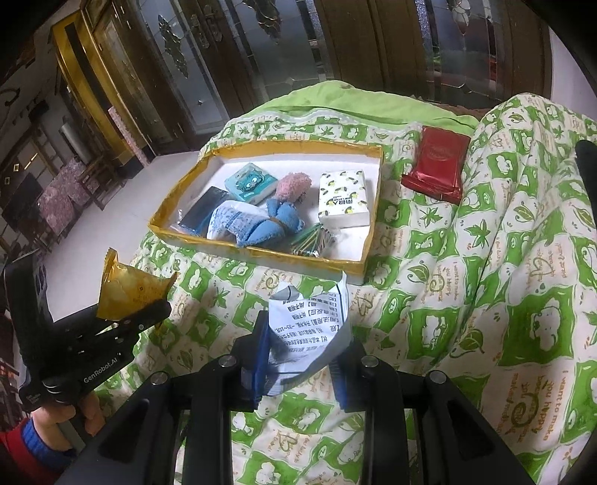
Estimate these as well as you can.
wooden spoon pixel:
no wooden spoon in this image
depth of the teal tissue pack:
30.6 cm
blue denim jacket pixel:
not in this picture
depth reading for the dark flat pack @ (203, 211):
28.4 cm
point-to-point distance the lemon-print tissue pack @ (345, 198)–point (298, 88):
108.1 cm
